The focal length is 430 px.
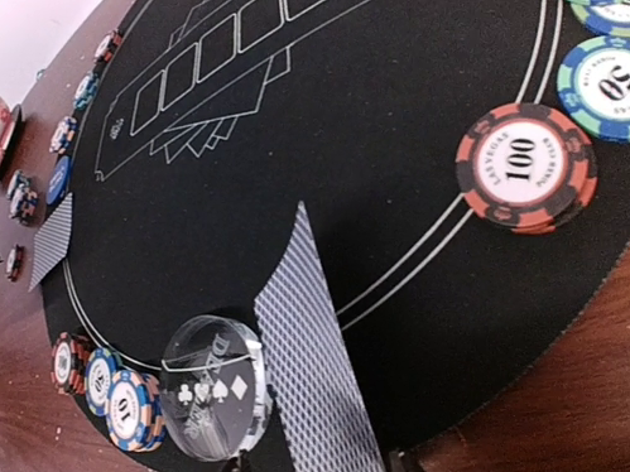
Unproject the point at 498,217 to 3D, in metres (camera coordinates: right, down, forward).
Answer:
(0.051, -0.005, 0.112)

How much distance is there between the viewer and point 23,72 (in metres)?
0.653

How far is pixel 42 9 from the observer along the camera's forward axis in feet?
1.776

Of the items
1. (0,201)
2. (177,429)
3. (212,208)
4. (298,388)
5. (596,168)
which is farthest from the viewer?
(0,201)

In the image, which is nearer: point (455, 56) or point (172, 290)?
point (455, 56)

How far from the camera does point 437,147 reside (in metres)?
0.141

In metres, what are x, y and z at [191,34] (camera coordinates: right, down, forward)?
(-0.088, -0.145, 0.276)

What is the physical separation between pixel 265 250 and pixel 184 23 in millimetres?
221

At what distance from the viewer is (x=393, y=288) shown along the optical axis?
13.6 cm

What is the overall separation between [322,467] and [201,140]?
172 mm

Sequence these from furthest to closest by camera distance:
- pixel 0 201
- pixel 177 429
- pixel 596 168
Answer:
pixel 0 201
pixel 177 429
pixel 596 168

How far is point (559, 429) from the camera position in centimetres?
9.6

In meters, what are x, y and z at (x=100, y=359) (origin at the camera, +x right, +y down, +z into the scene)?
(-0.122, 0.069, 0.216)

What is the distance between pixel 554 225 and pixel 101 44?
44.7cm

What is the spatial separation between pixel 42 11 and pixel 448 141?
2.387ft

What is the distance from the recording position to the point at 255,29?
229 mm

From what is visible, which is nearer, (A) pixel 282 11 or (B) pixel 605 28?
(B) pixel 605 28

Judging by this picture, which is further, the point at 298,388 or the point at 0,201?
the point at 0,201

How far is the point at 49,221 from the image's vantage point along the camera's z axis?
33.7 centimetres

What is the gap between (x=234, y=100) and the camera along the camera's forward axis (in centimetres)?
21.8

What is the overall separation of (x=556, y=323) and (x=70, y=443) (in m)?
0.294

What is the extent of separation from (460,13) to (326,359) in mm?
142

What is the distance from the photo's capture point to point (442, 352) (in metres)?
0.120
